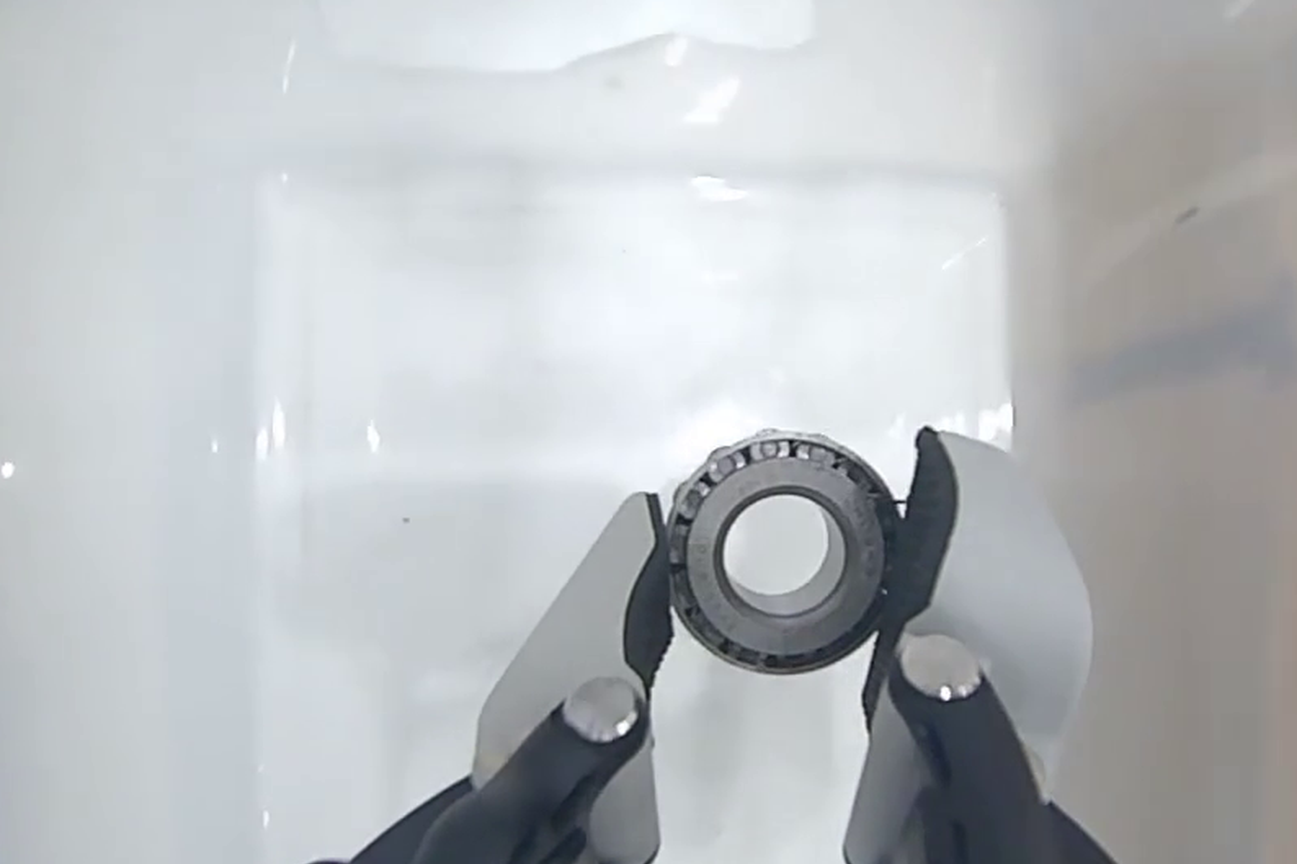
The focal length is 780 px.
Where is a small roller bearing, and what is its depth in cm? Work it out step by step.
Position in the image: (722, 616)
Edges: (761, 672), (794, 435)
Apparent span = sqrt((794 - 761)^2 + (672 - 435)^2) = 239 px
True span ≈ 3.7 cm
Depth = focal length * true span / apparent span = 780 * 3.7 / 239 = 12.1 cm
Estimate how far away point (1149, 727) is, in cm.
14.2
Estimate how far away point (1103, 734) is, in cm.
15.6
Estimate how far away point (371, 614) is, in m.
0.169
